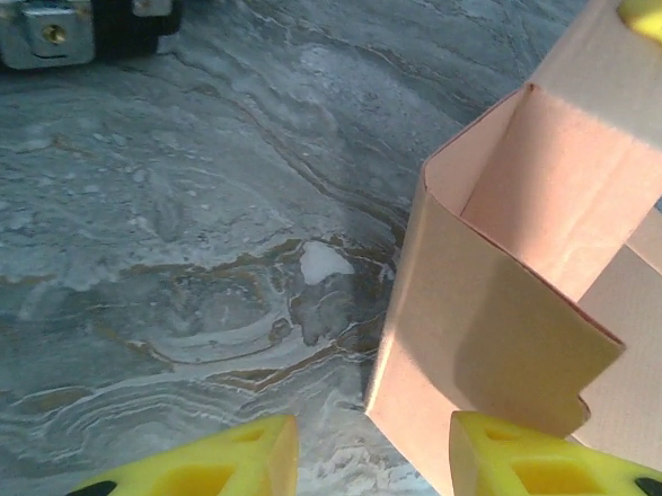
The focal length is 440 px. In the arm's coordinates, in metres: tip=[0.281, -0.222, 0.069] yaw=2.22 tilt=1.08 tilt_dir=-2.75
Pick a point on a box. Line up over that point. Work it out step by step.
Box: pixel (506, 293)
Going straight down, the gripper lands at: (298, 472)
Gap right in the picture: about 0.009 m
Gap up in the picture: about 0.018 m
Picture right, in the arm's axes = (cos(yaw), sin(yaw)) = (cos(2.22), sin(2.22)) = (-0.605, 0.797)
Picture up, in the arm's axes = (-sin(yaw), cos(yaw)) = (-0.797, -0.605)
Move = gap right * picture right + gap up * picture up = 0.009 * (-0.605, 0.797) + 0.018 * (-0.797, -0.605) = (-0.020, -0.004) m
Target = tip + move = (0.281, -0.222) + (-0.020, -0.004) = (0.261, -0.226) m
Length of the move = sqrt((-0.020)^2 + (-0.004)^2) = 0.02040 m
Lined up before the move (within 0.02 m)? 0.02040 >= 0.02, so no
